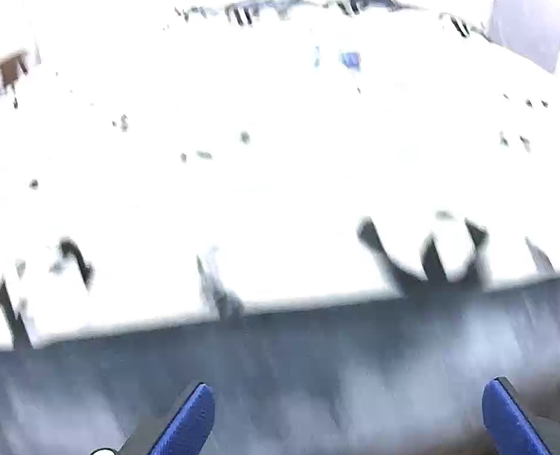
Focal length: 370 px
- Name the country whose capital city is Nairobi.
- Nairobi is the capital of Kenya.
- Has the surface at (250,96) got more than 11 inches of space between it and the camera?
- yes
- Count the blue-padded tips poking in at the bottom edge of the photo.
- There are two of them.
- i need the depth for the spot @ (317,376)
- 6.1 inches
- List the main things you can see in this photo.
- I can see a bright, washed-out white surface with small dark shapes on it, a dark band along its front, a small blue item towards the back, and two gripper fingers.
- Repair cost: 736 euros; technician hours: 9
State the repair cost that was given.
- 736 euros
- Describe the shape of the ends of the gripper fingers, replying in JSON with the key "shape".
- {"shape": "rounded"}
